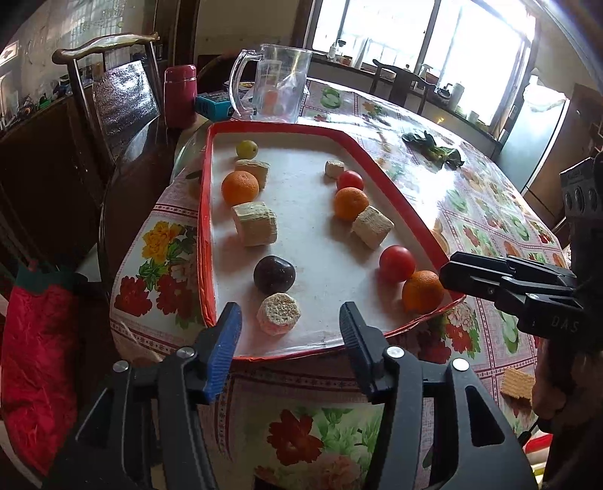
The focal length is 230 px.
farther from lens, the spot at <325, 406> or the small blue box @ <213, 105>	the small blue box @ <213, 105>
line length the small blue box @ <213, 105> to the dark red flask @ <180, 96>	90 millimetres
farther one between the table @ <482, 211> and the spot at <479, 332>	the table @ <482, 211>
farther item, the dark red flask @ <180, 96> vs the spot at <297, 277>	the dark red flask @ <180, 96>
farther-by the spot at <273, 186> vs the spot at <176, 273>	81 millimetres
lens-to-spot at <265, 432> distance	108 millimetres
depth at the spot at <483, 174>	454 millimetres
